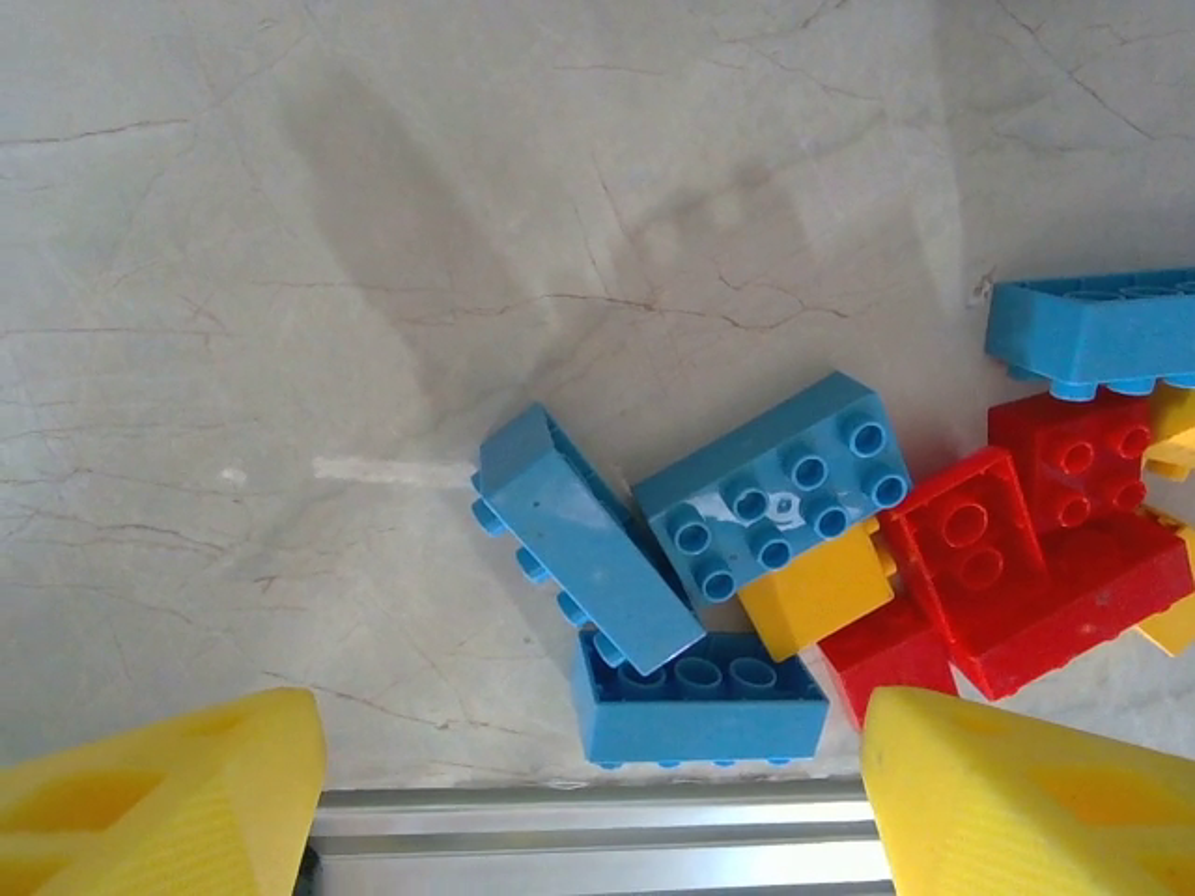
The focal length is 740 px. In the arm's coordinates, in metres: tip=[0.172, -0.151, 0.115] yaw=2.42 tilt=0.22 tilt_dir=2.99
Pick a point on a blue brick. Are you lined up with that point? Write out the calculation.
Blue brick: at (542, 493)
Where the gripper would land: (529, 510)
Gap right in the picture ≈ 0.003 m
Gap up in the picture ≈ 0.004 m
Picture right, in the arm's axes = (cos(yaw), sin(yaw)) = (cos(2.42), sin(2.42)) = (-0.751, 0.661)
Picture up, in the arm's axes = (-sin(yaw), cos(yaw)) = (-0.661, -0.751)
Move = gap right · picture right + gap up · picture up = 0.003 · (-0.751, 0.661) + 0.004 · (-0.661, -0.751) = (-0.005, -0.001) m
Target = tip + move = (0.172, -0.151) + (-0.005, -0.001) = (0.167, -0.152) m
Length of the move = √((-0.005)² + (-0.001)²) = 0.005 m
Lined up (within 0.02 m)? 0.005 < 0.02, so yes
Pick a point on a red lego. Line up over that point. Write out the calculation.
Red lego: at (1076, 448)
Where the gripper would land: (529, 510)
Gap right in the picture ≈ 0.142 m
Gap up in the picture ≈ 0.002 m
Picture right, in the arm's axes = (cos(yaw), sin(yaw)) = (cos(2.42), sin(2.42)) = (-0.751, 0.661)
Picture up, in the arm's axes = (-sin(yaw), cos(yaw)) = (-0.661, -0.751)
Move = gap right · picture right + gap up · picture up = 0.142 · (-0.751, 0.661) + 0.002 · (-0.661, -0.751) = (-0.108, 0.092) m
Target = tip + move = (0.172, -0.151) + (-0.108, 0.092) = (0.064, -0.059) m
Length of the move = √((-0.108)² + 0.092²) = 0.142 m
Lined up before moving (within 0.02 m)? 0.142 ≥ 0.02, so no
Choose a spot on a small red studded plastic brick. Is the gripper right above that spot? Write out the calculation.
Small red studded plastic brick: at (964, 549)
Where the gripper would land: (529, 510)
Gap right in the picture ≈ 0.116 m
Gap up in the picture ≈ -0.026 m
Picture right, in the arm's axes = (cos(yaw), sin(yaw)) = (cos(2.42), sin(2.42)) = (-0.751, 0.661)
Picture up, in the arm's axes = (-sin(yaw), cos(yaw)) = (-0.661, -0.751)
Move = gap right · picture right + gap up · picture up = 0.116 · (-0.751, 0.661) + (-0.026) · (-0.661, -0.751) = (-0.070, 0.096) m
Target = tip + move = (0.172, -0.151) + (-0.070, 0.096) = (0.102, -0.055) m
Length of the move = √((-0.070)² + 0.096²) = 0.119 m
Lined up (within 0.02 m)? 0.119 ≥ 0.02, so no
